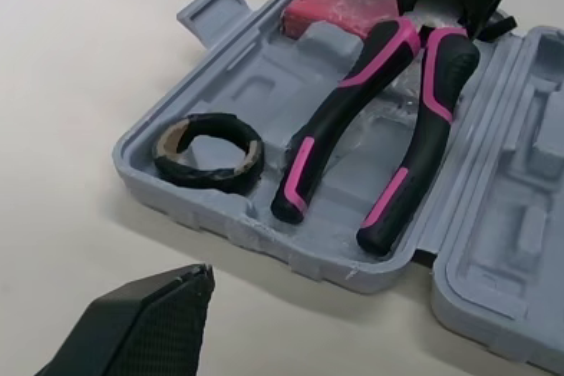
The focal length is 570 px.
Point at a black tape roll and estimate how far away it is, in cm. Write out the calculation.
Position in the image: (218, 125)
Edges: (155, 144), (262, 157)
Apparent span = √((262 − 155)² + (157 − 144)²) = 108 px
Real span ≈ 4.3 cm
Depth = focal length × real span ÷ apparent span = 570 × 4.3 ÷ 108 = 22.7 cm
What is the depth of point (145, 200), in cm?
21.6
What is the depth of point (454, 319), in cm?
18.9
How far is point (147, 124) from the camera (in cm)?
22.7
